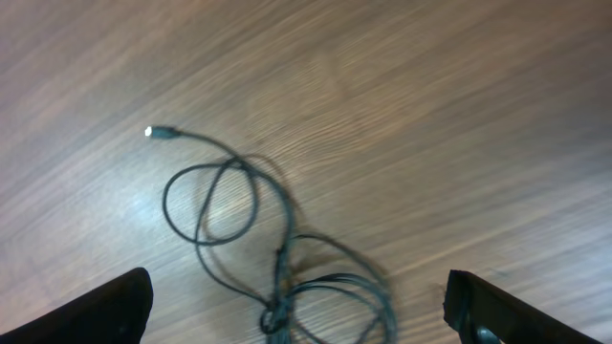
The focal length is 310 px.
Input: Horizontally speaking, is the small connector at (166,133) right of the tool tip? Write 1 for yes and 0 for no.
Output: 0
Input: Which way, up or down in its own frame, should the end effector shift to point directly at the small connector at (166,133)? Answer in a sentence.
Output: For pointing at the small connector at (166,133), the required vertical shift in the gripper's frame is down.
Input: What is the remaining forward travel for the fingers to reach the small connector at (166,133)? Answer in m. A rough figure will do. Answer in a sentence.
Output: Along where the gripper points, the separation between its tips and the small connector at (166,133) is 0.25 m.
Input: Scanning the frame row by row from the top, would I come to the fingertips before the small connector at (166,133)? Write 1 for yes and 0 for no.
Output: 0.
